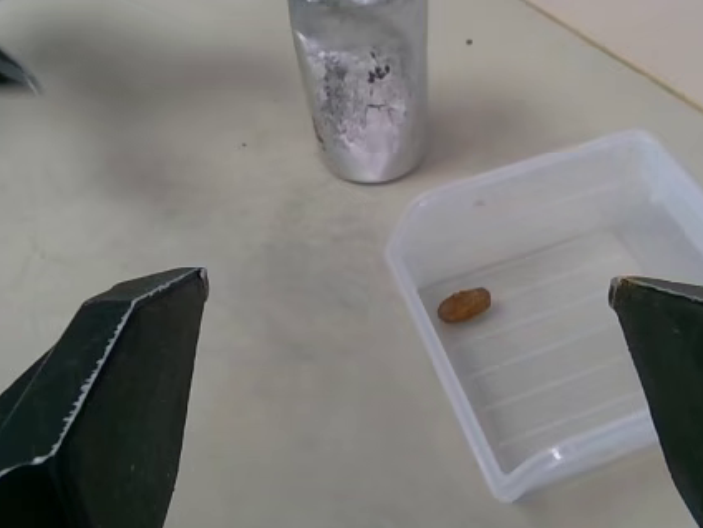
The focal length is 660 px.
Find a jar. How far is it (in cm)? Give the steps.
Pixel: (355, 37)
Edge pixels: (296, 45), (427, 32)
Size in pixels = √((427 - 296)² + (45 - 32)²) = 132 px
True size ≈ 4.9 cm
Depth = focal length × true size / size in pixels = 660 × 4.9 / 132 = 24.5 cm
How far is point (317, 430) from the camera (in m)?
0.21
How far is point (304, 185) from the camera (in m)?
0.29
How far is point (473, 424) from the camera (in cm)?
19.8
